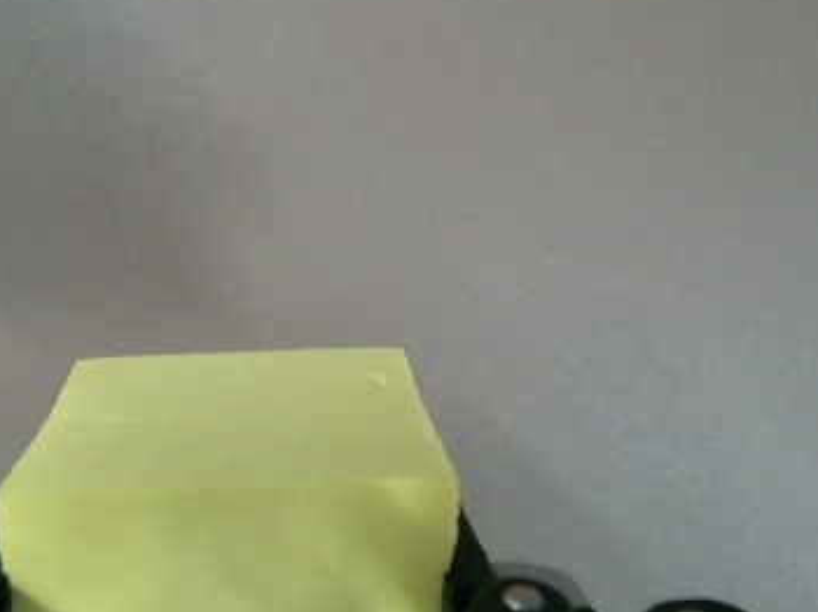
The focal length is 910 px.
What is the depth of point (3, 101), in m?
0.298
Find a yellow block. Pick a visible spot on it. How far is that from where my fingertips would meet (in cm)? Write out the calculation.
Where the fingertips would meet: pixel (242, 541), depth ≈ 16.4 cm
Yellow block: pixel (227, 526), depth ≈ 12.2 cm
Ahead = object depth − fingertip depth = 12.2 − 16.4 = -4.2 cm
Right of the fingertips ≈ 0.1 cm
Down from the fingertips ≈ -1.8 cm
Straight-line distance = √(ahead² + right² + down²) = √((-4.2)² + 0.1² + (-1.8)²) = 4.6 cm
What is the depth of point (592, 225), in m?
0.297
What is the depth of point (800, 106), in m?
0.294
